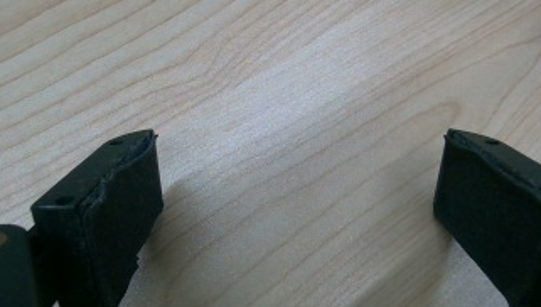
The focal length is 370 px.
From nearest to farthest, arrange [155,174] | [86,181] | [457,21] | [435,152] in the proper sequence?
[86,181], [155,174], [435,152], [457,21]

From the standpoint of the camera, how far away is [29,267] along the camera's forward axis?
0.182ft

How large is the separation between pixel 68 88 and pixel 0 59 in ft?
0.090

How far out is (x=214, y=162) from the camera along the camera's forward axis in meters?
0.108

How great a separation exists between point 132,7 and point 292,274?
10.8 centimetres

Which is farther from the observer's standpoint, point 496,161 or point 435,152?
point 435,152

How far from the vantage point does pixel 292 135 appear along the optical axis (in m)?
0.112

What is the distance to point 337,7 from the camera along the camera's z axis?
13.5 centimetres

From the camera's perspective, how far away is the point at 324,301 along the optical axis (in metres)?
0.092

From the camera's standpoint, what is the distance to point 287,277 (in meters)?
0.095

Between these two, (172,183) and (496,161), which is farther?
(172,183)

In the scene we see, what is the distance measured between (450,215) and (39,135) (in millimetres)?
118

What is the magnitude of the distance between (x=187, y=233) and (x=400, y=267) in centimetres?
5.8

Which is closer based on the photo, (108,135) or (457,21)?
(108,135)

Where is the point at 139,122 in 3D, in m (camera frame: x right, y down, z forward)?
(-0.041, -0.010, 0.114)

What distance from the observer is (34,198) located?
0.338 ft

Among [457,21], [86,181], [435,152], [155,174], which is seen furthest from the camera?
[457,21]

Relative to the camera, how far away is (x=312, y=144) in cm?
11.1

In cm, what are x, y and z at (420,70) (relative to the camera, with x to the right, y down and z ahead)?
(5.1, -2.8, 12.3)

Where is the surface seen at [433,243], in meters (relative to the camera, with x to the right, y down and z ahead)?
(0.045, 0.025, 0.099)

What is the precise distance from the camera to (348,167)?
108mm

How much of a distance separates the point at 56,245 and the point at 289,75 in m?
0.084
